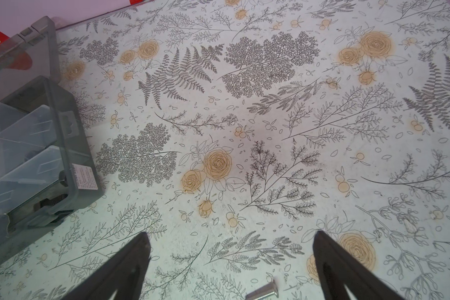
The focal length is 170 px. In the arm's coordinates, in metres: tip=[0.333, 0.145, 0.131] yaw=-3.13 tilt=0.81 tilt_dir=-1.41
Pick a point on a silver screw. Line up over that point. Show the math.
Silver screw: pixel (268, 290)
Spot straight below the gripper: (246, 225)
Offset right in the image: about 0.022 m
Offset up in the image: about -0.060 m
Image right, in the arm's axes = (cos(yaw), sin(yaw)) = (cos(-3.13), sin(-3.13)) = (-1.000, -0.012)
Image up, in the arm's axes = (-sin(yaw), cos(yaw)) = (0.012, -1.000)
Move = offset right * image right + offset up * image up = 0.022 * (-1.000, -0.012) + (-0.060) * (0.012, -1.000) = (-0.023, 0.060) m
Goal = tip + move = (0.333, 0.145) + (-0.023, 0.060) = (0.310, 0.205) m
Length of the move = sqrt((-0.023)^2 + 0.060^2) = 0.064 m
Lined up to begin with (within 0.02 m)? 0.064 >= 0.02, so no
